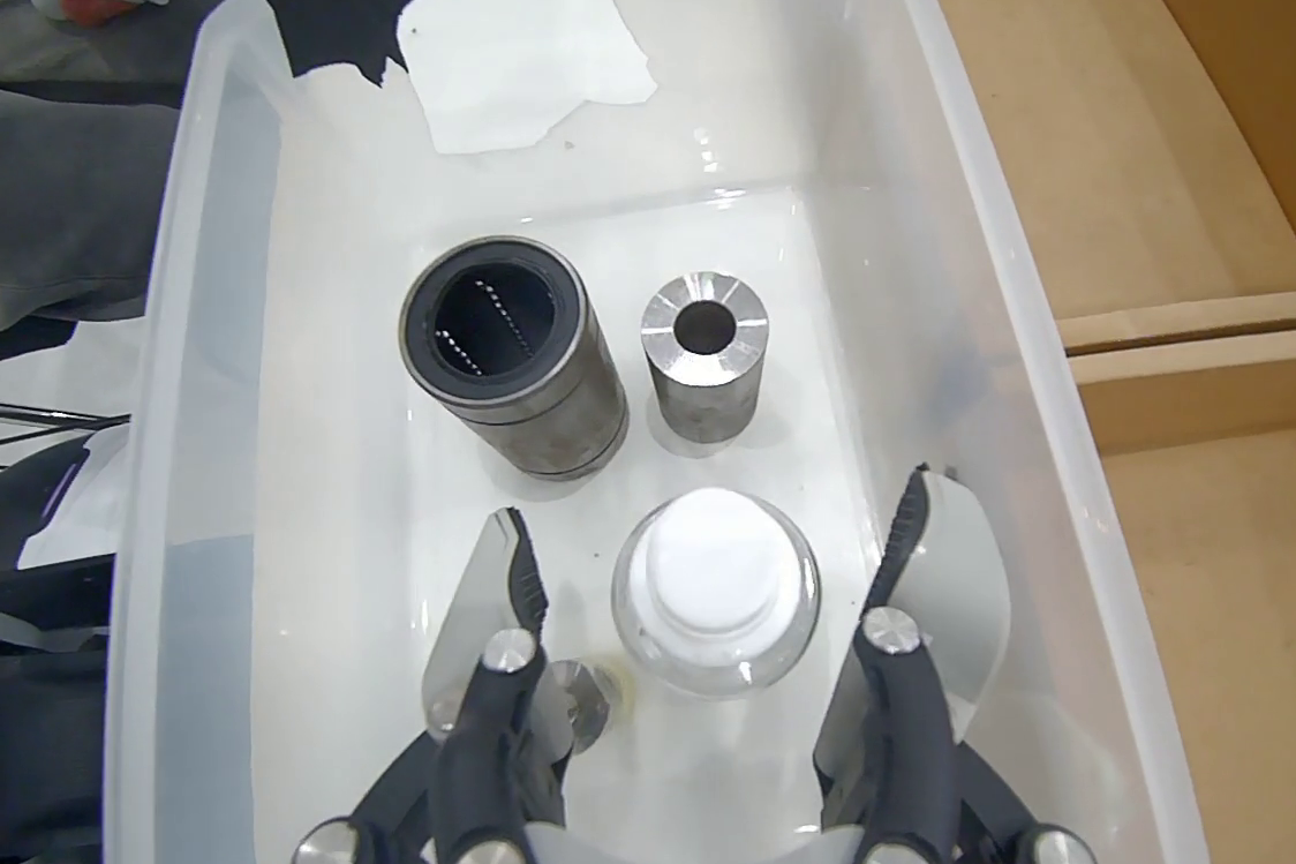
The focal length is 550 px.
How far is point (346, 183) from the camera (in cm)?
19.9
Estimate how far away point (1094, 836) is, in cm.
10.4
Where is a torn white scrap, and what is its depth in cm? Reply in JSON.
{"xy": [517, 52], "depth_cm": 16.7}
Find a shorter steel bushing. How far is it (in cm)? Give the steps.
Position in the image: (703, 375)
Edge pixels: (642, 345), (763, 367)
Span in pixels = sqrt((763 - 642)^2 + (367 - 345)^2) = 123 px
Physical span: about 3.6 cm
Distance from the camera = focal length * physical span / span in pixels = 550 * 3.6 / 123 = 16.1 cm
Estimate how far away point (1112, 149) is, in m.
0.233
